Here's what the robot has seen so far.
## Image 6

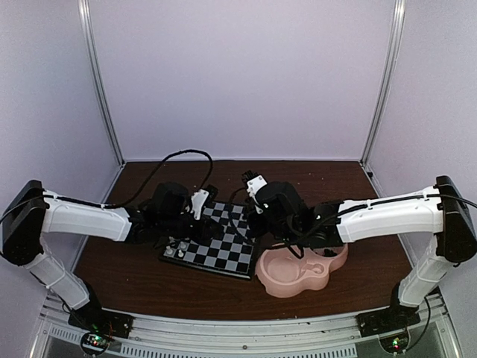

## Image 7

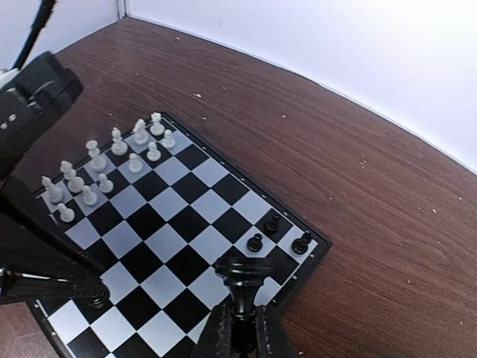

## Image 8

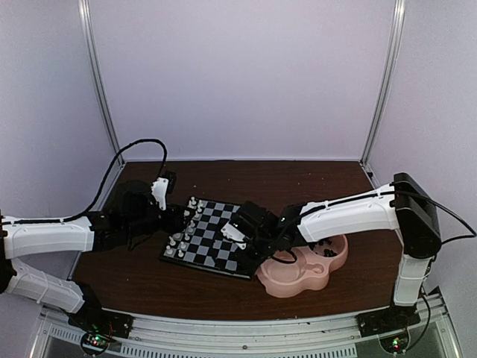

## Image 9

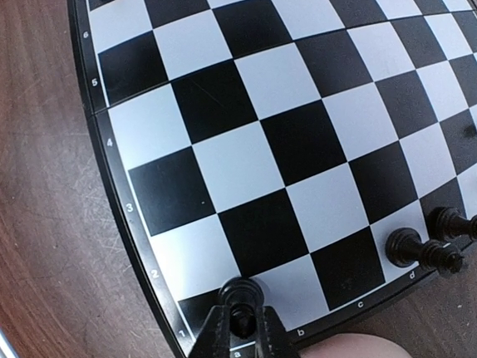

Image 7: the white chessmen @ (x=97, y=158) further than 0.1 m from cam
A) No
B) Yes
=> B)
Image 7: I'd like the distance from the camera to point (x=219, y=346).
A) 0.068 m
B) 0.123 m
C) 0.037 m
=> A)
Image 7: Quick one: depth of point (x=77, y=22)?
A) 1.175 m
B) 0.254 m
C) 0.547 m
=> C)
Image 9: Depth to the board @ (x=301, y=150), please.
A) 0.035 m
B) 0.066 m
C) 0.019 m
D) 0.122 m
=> D)
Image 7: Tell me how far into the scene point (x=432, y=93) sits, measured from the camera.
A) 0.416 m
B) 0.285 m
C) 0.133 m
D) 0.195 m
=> A)
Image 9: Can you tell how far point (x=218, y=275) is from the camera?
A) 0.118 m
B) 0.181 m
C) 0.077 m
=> A)
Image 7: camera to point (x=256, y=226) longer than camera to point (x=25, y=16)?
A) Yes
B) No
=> B)
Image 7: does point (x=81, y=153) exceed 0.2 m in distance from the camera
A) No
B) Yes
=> B)
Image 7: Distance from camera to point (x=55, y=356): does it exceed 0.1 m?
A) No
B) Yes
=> B)
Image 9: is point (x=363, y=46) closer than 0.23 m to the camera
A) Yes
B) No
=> A)
